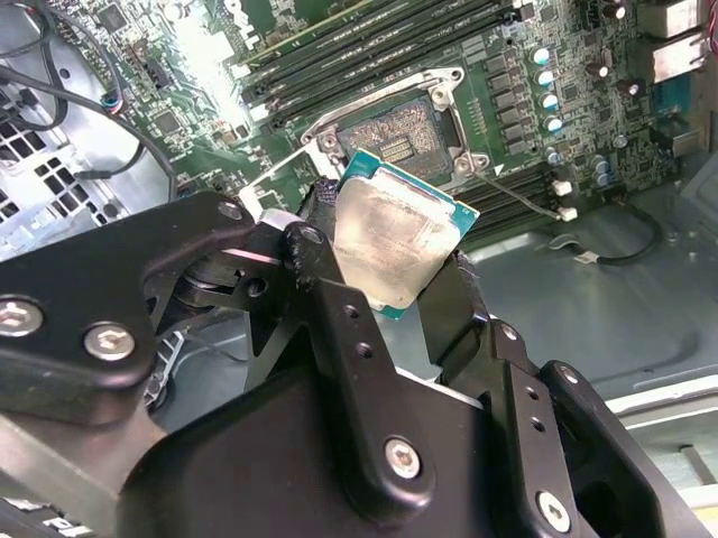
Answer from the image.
1. Which of the spot at pixel (659,294) and the spot at pixel (302,127) is at the front, depth-wise?
The spot at pixel (659,294), it seems.
2. Of the spot at pixel (521,268) and the spot at pixel (192,26), which lies nearer to the camera?
It's the spot at pixel (192,26).
3. The spot at pixel (569,83) closer than the spot at pixel (481,261)?
yes
4. Tell me how far into the scene the spot at pixel (598,267) sits, measured from the camera.
26.3 cm, roughly.
